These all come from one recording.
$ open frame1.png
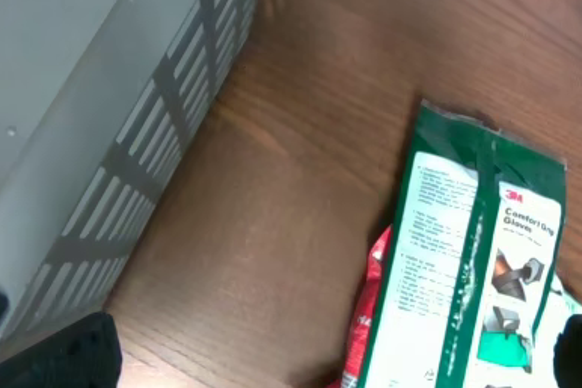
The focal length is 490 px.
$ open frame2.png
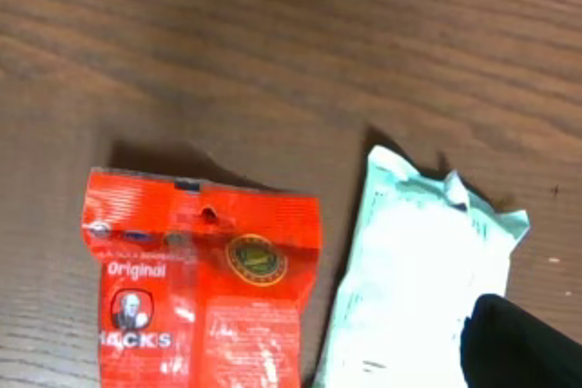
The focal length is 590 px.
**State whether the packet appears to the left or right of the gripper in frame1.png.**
Right

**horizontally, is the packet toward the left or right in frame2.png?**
Left

